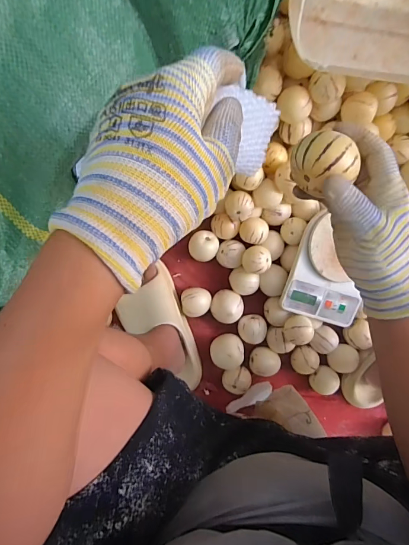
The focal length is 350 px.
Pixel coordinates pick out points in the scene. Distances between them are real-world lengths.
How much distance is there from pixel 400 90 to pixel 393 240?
0.453 metres

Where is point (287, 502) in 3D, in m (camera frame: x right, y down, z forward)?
(0.075, 0.208, 0.315)

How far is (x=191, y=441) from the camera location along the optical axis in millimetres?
379

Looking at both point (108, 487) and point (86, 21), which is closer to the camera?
point (108, 487)

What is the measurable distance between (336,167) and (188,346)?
0.495m

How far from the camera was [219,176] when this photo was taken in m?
0.179

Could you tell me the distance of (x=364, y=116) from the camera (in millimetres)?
564

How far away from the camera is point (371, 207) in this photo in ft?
0.937

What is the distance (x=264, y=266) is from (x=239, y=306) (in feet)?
0.329

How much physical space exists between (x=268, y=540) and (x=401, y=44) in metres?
0.638

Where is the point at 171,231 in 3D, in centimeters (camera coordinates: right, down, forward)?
(-1.6, -2.0, 17.0)

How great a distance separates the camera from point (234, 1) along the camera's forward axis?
0.365m

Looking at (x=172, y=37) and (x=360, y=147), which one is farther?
(x=172, y=37)

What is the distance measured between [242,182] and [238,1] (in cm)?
27.4

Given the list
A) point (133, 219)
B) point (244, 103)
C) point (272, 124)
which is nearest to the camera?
point (133, 219)

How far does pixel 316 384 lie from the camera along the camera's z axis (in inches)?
28.86

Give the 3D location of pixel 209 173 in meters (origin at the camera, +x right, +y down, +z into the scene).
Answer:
(0.002, -0.049, 0.173)

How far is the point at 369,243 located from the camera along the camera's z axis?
285 mm

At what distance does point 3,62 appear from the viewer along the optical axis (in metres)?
0.323

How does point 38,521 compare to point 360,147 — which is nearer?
point 38,521

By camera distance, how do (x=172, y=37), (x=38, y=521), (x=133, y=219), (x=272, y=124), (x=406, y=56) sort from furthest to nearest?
1. (x=406, y=56)
2. (x=172, y=37)
3. (x=272, y=124)
4. (x=38, y=521)
5. (x=133, y=219)

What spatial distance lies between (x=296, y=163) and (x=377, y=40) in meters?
0.348

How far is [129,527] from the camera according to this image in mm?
308
